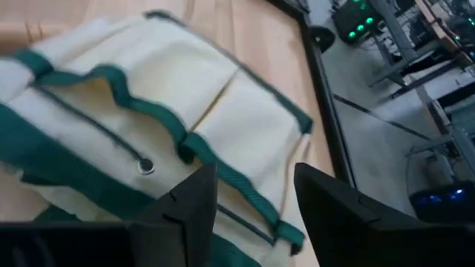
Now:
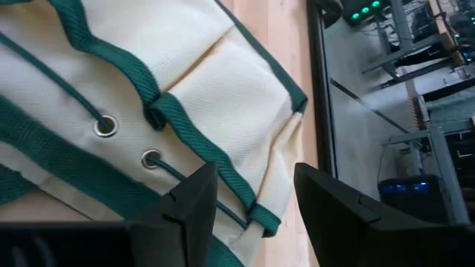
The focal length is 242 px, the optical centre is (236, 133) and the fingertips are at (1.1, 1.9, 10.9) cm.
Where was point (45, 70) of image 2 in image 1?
[100, 126]
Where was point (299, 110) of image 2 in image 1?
[307, 131]
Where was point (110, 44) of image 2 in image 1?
[147, 99]
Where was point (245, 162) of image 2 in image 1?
[266, 183]
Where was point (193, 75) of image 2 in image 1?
[211, 114]
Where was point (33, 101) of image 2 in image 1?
[93, 152]
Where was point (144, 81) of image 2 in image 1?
[174, 125]
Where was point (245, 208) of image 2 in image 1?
[271, 225]
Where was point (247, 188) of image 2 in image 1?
[270, 206]
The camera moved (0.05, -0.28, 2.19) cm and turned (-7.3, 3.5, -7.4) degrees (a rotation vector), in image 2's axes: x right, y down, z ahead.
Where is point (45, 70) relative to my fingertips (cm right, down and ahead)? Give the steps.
Match in image 1: (100, 126)
Lens distortion: small
Without the rotation = (100, 126) rotated by (7.3, -3.5, 7.4) degrees = (82, 75)
Disparity in x = 82 − 45 = 37 px
Pixels from centre = 82 − 236 = -154 px
Depth = (focal length × move right − pixels from centre × move ahead) ÷ disparity = (242 × 0.05 − (-154) × 2.19) ÷ 37 = (12.1 − (-337.26)) ÷ 37 = 349.36 ÷ 37 = 9.4 cm
Right of the camera ≈ -7.6 cm
Down from the camera ≈ -2.5 cm
Offset = (right, down, depth) − fingertips = (-7.6, -2.5, 9.4) − (1.1, 1.9, 10.9) = (-8.7, -4.4, -1.5) cm
If I closed now, would that point be between the fingertips? no
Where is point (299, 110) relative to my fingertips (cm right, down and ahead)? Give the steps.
Match in image 1: (307, 131)
Lens distortion: small
Without the rotation = (307, 131) rotated by (7.3, -3.5, 7.4) degrees = (293, 109)
Disparity in x = 293 − 299 = -6 px, too small to triangulate
Estimated depth ≈ 17.8 cm
Right of the camera = (x − centre x) × depth ÷ focal length = (299 − 236) × 17.8 ÷ 242 = 4.6 cm
Down from the camera = (y − centre y) × depth ÷ focal length = (110 − 133) × 17.8 ÷ 242 = -1.7 cm
Offset = (right, down, depth) − fingertips = (4.6, -1.7, 17.8) − (1.1, 1.9, 10.9) = (3.5, -3.6, 6.9) cm
If I closed now, would that point be between the fingertips? no
